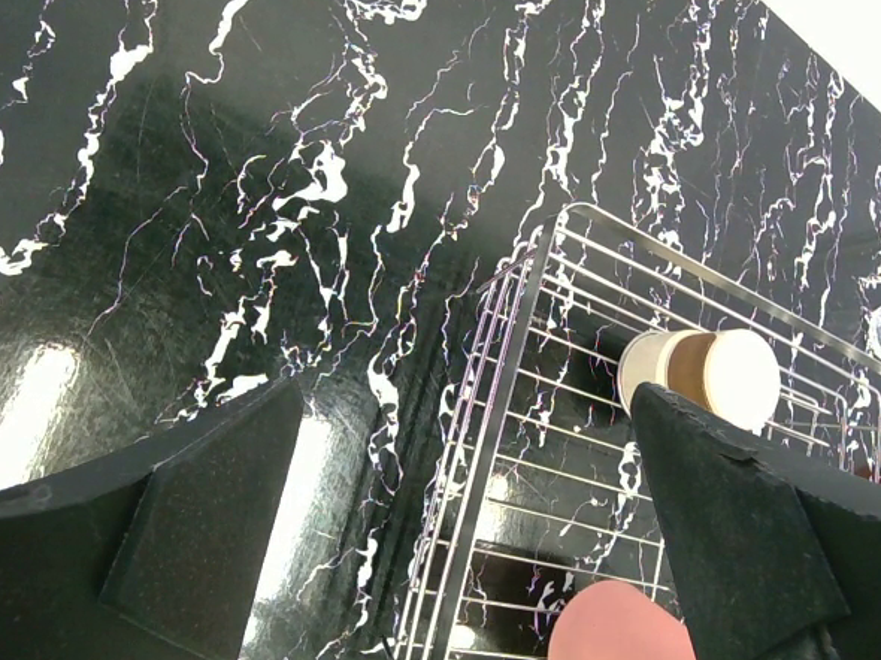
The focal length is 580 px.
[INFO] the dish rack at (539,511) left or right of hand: right
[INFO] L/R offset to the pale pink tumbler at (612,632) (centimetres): right by 8.4
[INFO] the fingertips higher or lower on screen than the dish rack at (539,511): higher
